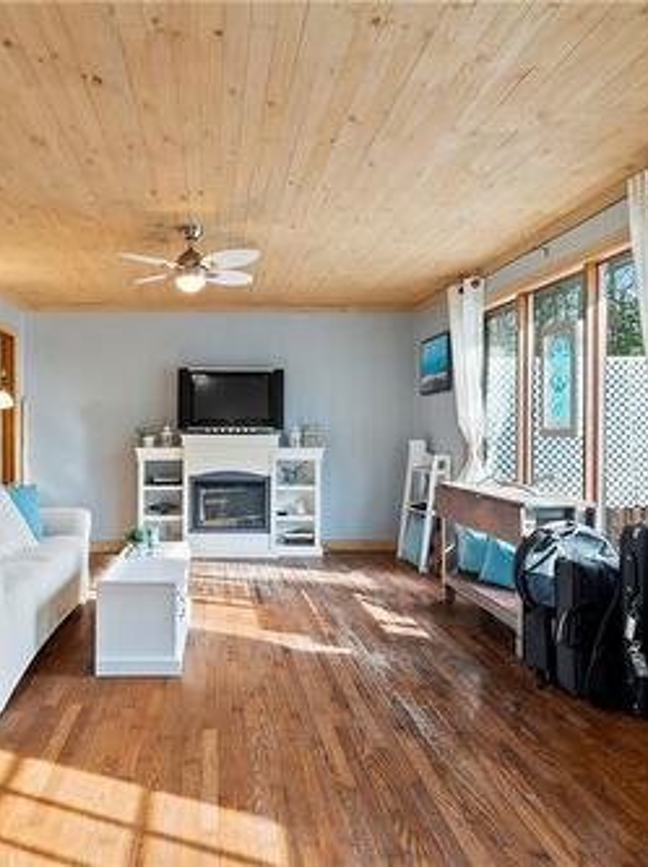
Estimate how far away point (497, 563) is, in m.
4.377
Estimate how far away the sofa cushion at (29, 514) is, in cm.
471.1
